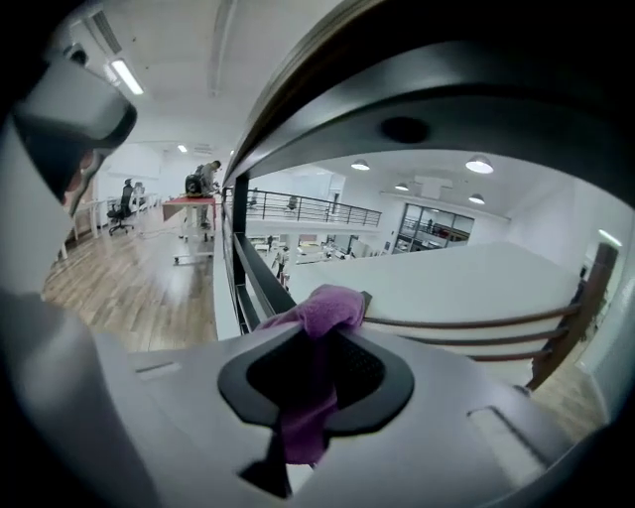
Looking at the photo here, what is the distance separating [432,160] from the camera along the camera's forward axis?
4.039 meters

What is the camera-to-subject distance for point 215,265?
1470 millimetres

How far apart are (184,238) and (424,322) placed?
151.07 inches

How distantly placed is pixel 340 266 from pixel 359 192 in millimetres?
5548

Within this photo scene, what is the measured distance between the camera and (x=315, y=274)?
2786mm

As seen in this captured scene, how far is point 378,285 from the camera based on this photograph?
5.578 ft

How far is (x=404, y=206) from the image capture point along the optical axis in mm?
6964

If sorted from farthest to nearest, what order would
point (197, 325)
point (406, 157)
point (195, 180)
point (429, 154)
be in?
point (406, 157) > point (429, 154) > point (195, 180) > point (197, 325)

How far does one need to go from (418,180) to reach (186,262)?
6920 mm

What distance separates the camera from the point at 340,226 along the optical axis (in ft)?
20.730

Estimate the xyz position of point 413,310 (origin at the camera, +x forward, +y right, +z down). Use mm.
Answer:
(1329, 954, 629)

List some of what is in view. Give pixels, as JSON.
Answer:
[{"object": "cloth", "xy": [322, 309]}, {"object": "rail", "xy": [328, 90]}]

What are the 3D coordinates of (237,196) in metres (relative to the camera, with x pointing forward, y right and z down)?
(0.361, -0.226, -0.143)

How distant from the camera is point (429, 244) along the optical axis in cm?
633.2

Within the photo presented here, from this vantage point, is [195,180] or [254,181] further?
[254,181]

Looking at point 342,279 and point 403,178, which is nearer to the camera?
point 342,279

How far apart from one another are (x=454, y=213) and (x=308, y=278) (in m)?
7.020

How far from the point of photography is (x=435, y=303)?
1156mm
